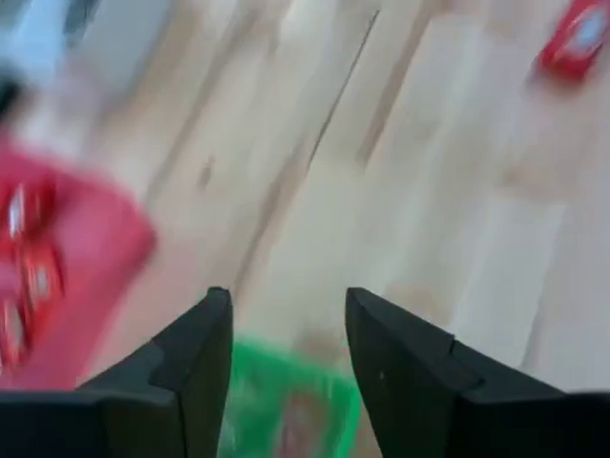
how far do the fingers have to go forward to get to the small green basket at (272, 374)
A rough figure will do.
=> 11 centimeters
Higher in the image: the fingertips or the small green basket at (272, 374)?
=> the fingertips
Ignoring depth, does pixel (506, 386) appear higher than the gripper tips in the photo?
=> no
